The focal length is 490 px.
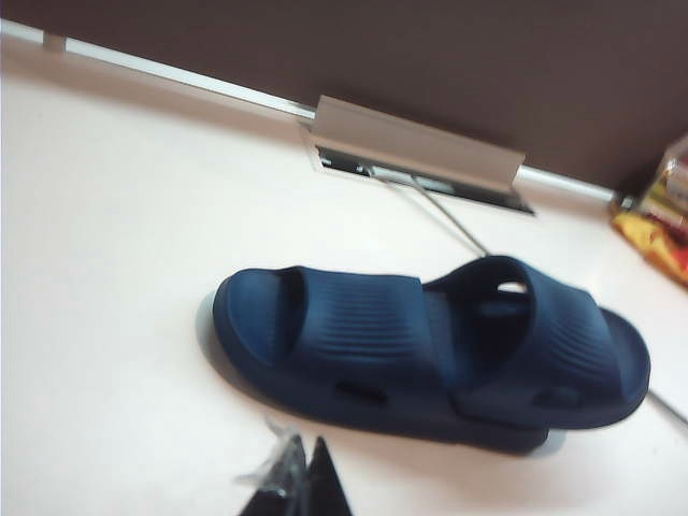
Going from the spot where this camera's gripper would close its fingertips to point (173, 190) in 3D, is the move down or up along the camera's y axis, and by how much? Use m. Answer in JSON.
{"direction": "up", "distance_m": 0.103}

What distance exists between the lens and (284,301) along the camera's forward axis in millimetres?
365

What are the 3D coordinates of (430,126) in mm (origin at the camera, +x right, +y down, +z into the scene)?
(116, -201, 737)

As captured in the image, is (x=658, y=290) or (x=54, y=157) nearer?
(x=54, y=157)

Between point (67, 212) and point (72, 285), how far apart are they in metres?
0.083

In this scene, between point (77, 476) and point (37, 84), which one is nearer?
point (77, 476)

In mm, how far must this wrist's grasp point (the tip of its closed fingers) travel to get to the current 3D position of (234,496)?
204

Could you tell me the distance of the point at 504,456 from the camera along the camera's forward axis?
369mm

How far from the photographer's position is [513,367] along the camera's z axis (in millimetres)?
310

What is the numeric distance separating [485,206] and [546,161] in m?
0.221

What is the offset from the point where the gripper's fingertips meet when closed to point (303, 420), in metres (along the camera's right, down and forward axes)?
(-0.024, 0.069, 0.228)

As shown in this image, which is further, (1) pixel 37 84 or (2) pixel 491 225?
(2) pixel 491 225

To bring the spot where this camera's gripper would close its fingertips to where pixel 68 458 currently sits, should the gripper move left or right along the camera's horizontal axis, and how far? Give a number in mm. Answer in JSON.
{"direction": "left", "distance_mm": 137}

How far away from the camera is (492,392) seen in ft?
1.045

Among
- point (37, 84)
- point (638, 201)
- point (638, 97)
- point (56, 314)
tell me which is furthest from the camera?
point (638, 201)

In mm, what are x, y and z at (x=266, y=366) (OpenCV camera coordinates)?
(-56, 69, 313)

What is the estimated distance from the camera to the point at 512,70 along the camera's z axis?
726 millimetres

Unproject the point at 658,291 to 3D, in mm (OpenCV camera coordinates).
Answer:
(456, 49, 732)

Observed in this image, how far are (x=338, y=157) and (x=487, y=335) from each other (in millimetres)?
371

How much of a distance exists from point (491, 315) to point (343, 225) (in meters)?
0.206

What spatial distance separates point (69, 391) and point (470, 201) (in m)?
0.583

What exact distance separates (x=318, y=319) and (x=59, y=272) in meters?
0.183

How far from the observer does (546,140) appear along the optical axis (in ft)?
2.729

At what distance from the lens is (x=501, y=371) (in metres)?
0.310

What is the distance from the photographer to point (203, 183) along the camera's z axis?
1.607ft

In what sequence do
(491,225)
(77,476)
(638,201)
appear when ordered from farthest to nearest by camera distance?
(638,201) → (491,225) → (77,476)

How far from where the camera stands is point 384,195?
630mm
